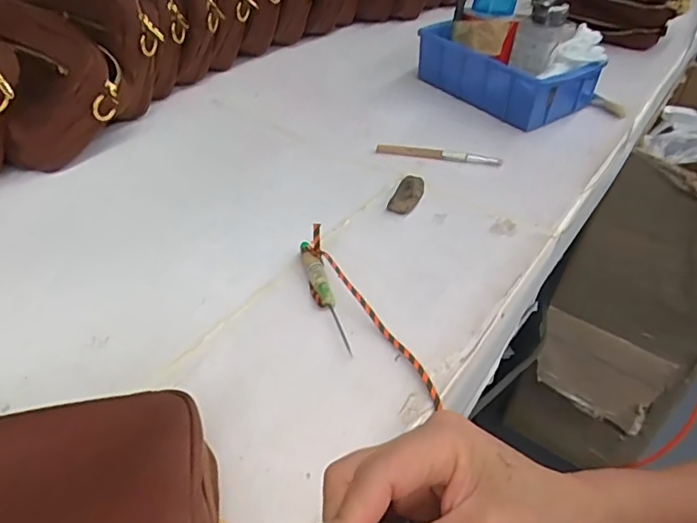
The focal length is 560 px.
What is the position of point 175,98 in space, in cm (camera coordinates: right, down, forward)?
(-20.1, -18.9, 66.9)

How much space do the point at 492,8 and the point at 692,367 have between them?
628 millimetres

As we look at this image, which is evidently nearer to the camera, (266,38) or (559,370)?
(266,38)

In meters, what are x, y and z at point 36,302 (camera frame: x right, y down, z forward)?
(-0.219, 0.029, 0.410)

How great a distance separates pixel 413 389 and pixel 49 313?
0.840ft

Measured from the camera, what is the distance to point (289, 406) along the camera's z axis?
0.348 meters

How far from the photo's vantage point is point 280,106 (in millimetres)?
670

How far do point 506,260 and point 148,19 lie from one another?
1.427 ft

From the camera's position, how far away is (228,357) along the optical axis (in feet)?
1.235

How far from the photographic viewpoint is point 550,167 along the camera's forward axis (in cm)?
58.0

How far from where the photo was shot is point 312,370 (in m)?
0.369

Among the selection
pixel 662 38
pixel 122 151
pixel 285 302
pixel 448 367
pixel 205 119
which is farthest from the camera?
pixel 662 38

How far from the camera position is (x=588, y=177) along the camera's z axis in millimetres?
585

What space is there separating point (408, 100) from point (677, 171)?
365 millimetres

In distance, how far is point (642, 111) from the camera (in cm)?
68.7

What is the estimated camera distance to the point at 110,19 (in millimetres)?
566

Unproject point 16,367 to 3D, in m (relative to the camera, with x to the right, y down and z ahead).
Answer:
(-0.209, 0.067, 0.369)

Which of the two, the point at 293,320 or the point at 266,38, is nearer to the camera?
the point at 293,320

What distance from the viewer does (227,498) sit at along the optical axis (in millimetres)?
305

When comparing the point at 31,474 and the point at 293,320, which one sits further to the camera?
the point at 293,320

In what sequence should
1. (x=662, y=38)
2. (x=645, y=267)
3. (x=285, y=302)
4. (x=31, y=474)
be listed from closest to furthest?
(x=31, y=474) < (x=285, y=302) < (x=645, y=267) < (x=662, y=38)

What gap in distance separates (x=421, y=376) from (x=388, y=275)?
0.346 ft

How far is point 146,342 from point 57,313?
71 mm
